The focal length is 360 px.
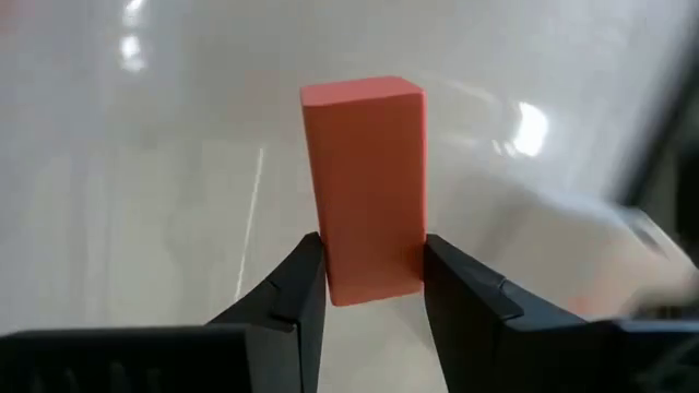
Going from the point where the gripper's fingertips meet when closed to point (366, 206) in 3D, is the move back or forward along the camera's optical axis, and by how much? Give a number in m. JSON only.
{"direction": "back", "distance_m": 0.019}

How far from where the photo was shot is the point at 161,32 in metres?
0.169

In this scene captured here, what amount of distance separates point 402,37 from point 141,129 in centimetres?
15.4

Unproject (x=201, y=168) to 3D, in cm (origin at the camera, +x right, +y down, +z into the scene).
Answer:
(-8.1, -1.4, 19.7)

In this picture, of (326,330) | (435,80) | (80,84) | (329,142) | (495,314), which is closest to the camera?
(495,314)

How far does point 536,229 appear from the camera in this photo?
1.011 ft

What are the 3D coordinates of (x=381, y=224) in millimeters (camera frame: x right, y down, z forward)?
(9, 8, 93)

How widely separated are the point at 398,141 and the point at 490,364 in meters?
0.050

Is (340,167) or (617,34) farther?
(617,34)

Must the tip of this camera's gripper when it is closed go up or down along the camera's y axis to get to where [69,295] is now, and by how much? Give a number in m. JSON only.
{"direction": "down", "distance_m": 0.038}

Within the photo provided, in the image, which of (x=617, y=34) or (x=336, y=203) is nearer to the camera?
(x=336, y=203)

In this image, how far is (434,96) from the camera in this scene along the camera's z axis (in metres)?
0.233

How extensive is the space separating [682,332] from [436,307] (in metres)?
0.057

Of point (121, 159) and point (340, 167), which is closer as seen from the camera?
point (340, 167)

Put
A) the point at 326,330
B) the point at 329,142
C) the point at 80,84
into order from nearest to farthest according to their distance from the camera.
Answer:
the point at 329,142, the point at 80,84, the point at 326,330

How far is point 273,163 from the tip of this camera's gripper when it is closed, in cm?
12.1

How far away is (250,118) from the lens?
197 mm

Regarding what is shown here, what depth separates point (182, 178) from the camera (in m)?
0.196

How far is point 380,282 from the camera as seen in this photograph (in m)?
0.100

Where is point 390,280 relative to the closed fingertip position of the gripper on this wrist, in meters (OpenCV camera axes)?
(0.002, 0.006, -0.009)

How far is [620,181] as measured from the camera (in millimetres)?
334

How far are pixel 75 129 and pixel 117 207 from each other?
0.144 feet

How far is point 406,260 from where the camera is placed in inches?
3.86

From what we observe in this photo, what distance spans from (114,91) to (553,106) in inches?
11.47

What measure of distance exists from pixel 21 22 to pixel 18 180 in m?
0.072

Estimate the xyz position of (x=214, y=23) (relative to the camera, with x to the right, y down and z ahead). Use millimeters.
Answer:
(-66, -85, 176)

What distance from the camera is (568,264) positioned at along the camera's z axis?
0.273 m
